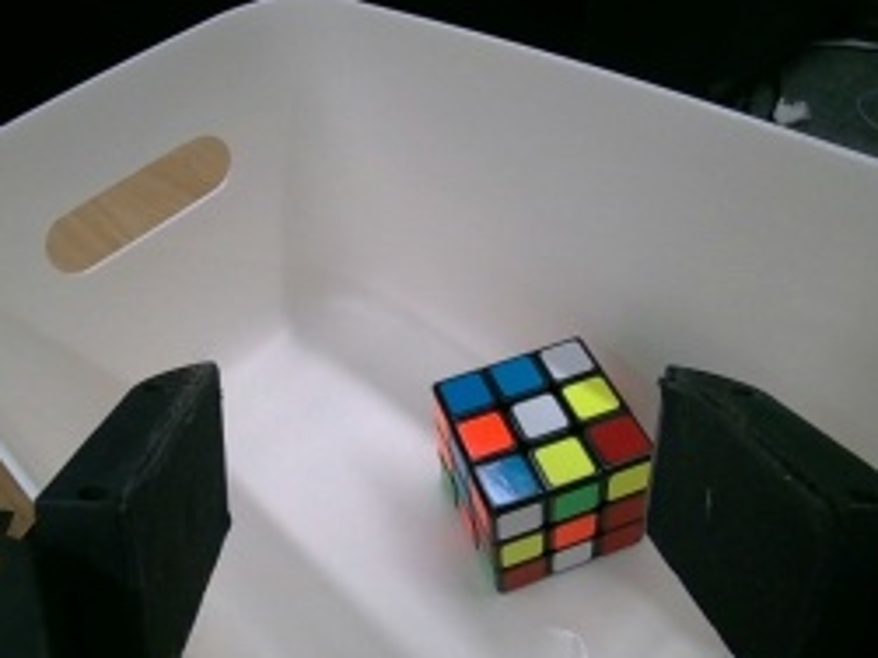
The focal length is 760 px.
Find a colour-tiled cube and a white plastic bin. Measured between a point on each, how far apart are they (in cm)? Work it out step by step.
Colour-tiled cube: at (543, 442), depth: about 24.2 cm
White plastic bin: at (477, 204), depth: about 28.5 cm
Gap in the image plane: about 8.8 cm
Depth gap = 28.5 - 24.2 = 4.3 cm
Total distance = sqrt(gap in the image plane^2 + depth gap^2) = sqrt(8.8^2 + 4.3^2) = 9.8 cm
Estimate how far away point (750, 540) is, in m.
0.080
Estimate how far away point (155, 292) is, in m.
0.317
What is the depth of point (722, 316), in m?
0.231
